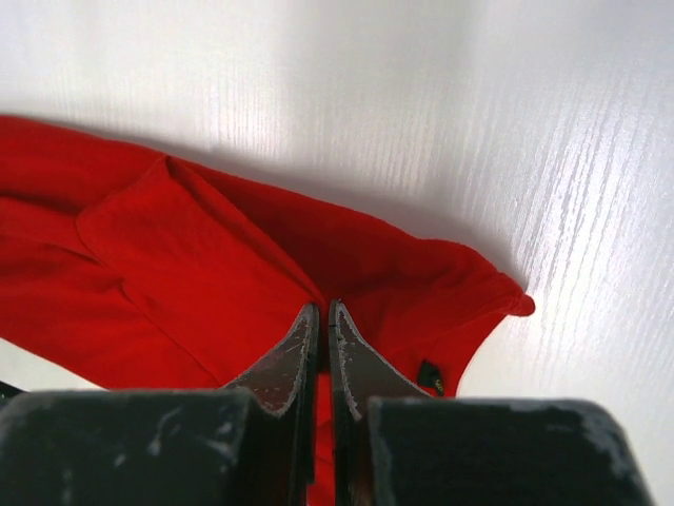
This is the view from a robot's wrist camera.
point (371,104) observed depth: 20 centimeters
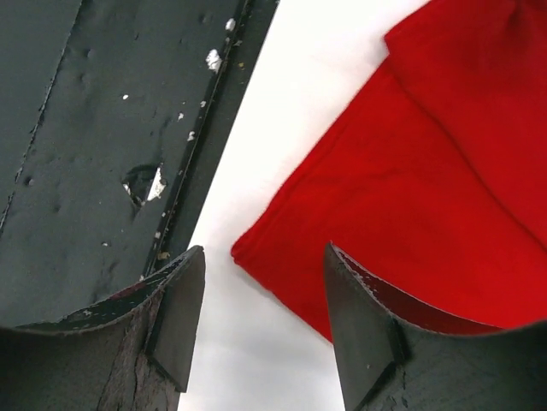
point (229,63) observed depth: 16 centimeters
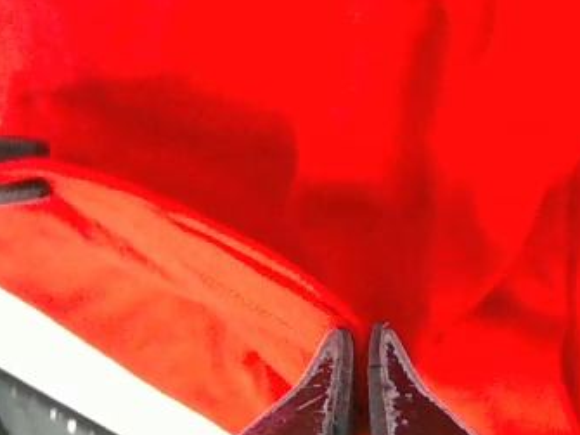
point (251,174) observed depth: 21 centimeters
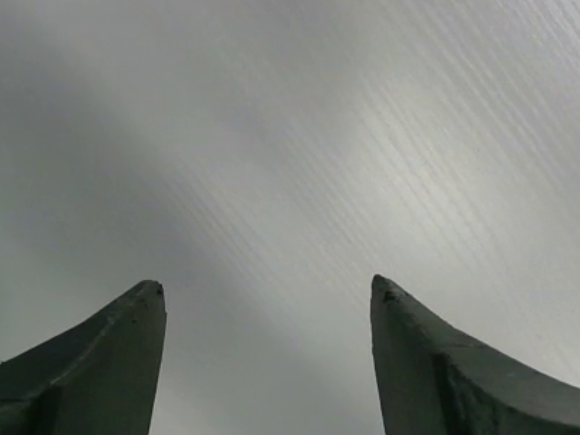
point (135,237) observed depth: 25 centimeters
